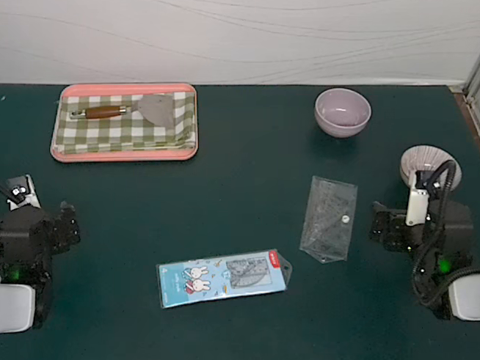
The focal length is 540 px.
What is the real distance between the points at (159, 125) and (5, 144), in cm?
32.5
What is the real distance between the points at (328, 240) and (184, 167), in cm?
32.1
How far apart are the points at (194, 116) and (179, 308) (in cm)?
42.6
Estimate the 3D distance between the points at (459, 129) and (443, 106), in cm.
7.5
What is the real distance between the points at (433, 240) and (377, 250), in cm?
17.0
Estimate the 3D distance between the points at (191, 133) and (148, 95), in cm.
14.2
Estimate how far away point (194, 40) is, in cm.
115.9
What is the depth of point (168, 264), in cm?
95.5
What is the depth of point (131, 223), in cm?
107.8
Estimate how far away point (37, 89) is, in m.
1.233
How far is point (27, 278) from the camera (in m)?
0.747
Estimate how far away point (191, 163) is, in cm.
110.3
